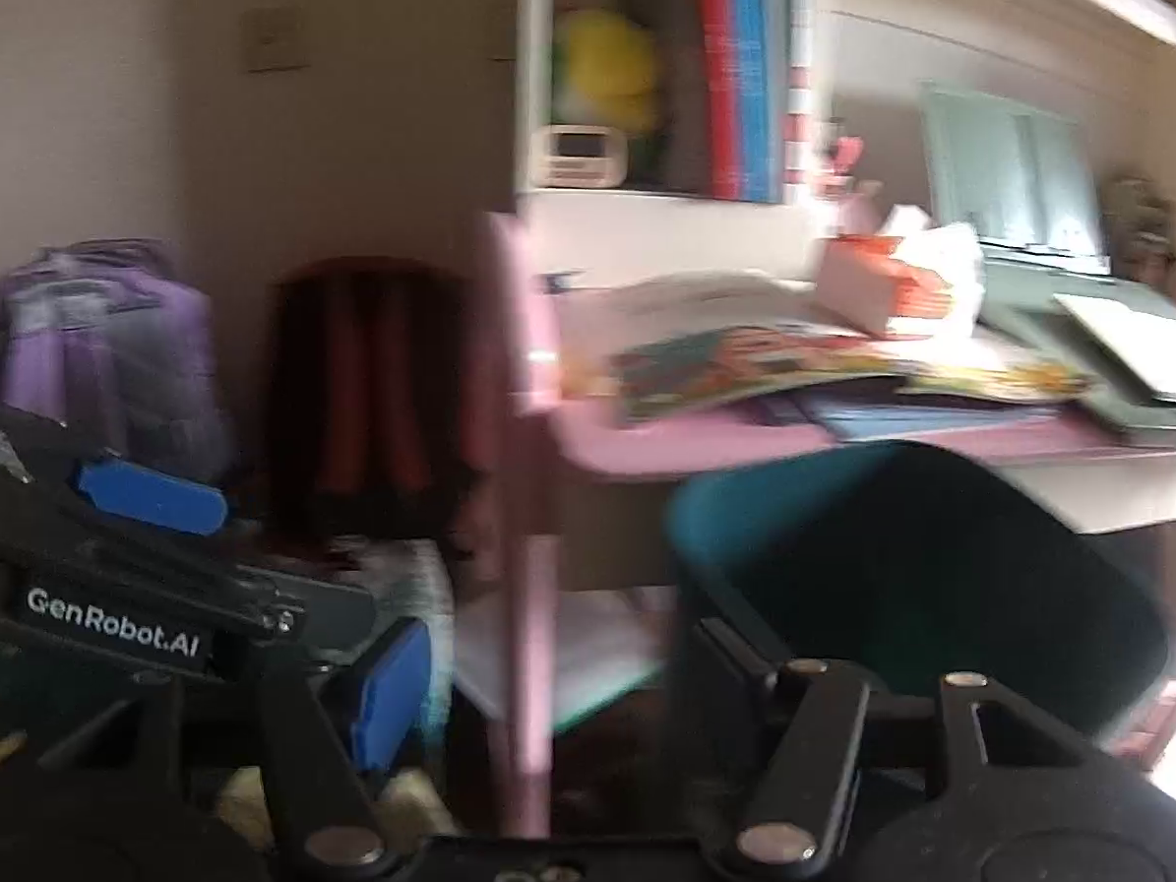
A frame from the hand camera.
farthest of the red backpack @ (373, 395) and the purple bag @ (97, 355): red backpack
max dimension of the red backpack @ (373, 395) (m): 0.348
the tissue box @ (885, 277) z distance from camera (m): 0.502
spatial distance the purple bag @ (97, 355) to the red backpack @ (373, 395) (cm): 33.4
